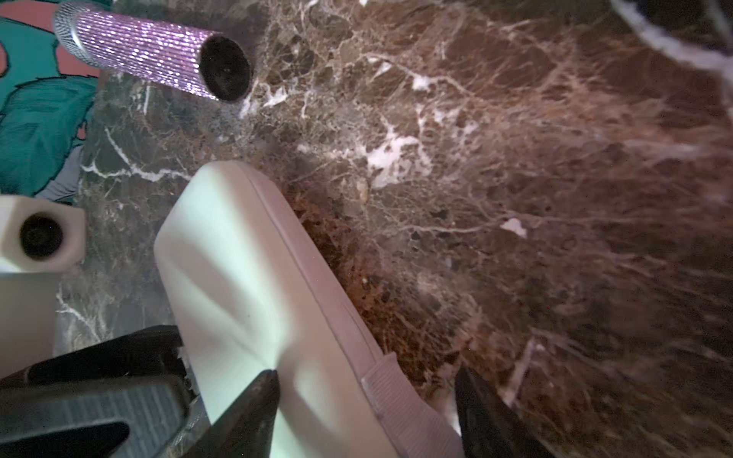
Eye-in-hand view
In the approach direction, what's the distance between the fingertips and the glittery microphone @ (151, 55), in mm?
147 millimetres
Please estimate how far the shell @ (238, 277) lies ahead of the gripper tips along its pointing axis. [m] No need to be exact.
0.03 metres
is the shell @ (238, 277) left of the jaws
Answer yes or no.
yes
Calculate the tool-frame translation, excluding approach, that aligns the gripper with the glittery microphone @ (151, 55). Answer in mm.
left 152 millimetres / up 112 millimetres
